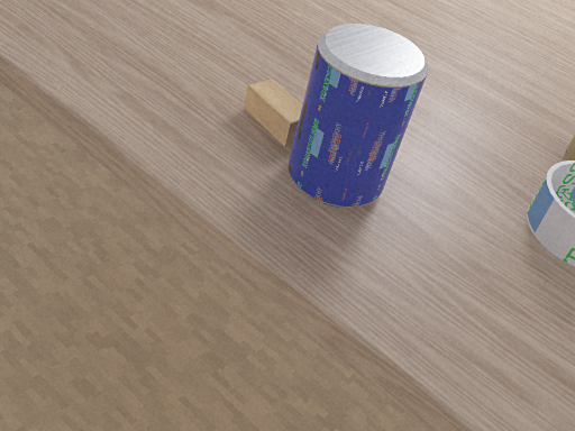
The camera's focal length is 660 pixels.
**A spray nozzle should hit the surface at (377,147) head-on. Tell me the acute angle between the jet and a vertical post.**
90°

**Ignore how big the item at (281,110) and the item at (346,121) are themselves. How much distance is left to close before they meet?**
9 millimetres

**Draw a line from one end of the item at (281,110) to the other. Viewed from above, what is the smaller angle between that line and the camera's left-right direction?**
52°

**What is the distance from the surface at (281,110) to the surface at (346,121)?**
99 millimetres

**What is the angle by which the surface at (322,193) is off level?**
89°

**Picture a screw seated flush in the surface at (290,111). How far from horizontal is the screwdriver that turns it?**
90°

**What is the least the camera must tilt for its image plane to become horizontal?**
48°

